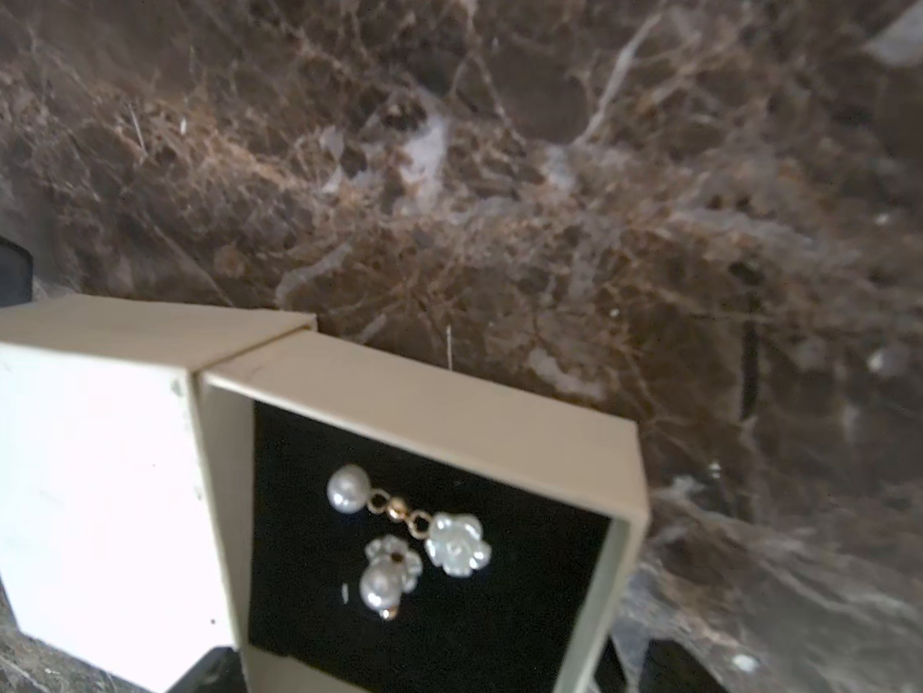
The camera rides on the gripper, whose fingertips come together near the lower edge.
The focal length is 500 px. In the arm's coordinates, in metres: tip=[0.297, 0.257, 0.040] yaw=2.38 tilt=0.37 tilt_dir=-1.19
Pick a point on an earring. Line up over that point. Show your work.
Earring: pixel (453, 533)
Where the gripper would land: (486, 574)
Offset right in the image ≈ 0.000 m
Offset up in the image ≈ 0.026 m
Image right, in the arm's axes = (cos(yaw), sin(yaw)) = (cos(2.38), sin(2.38)) = (-0.724, 0.690)
Image up, in the arm's axes = (-sin(yaw), cos(yaw)) = (-0.690, -0.724)
Move = offset right × image right + offset up × image up = 0.000 × (-0.724, 0.690) + 0.026 × (-0.690, -0.724) = (-0.018, -0.019) m
Goal = tip + move = (0.297, 0.257) + (-0.018, -0.019) = (0.279, 0.238) m
Distance to move = √((-0.018)² + (-0.019)²) = 0.026 m
Lined up before the move (within 0.02 m)? 0.026 ≥ 0.02, so no
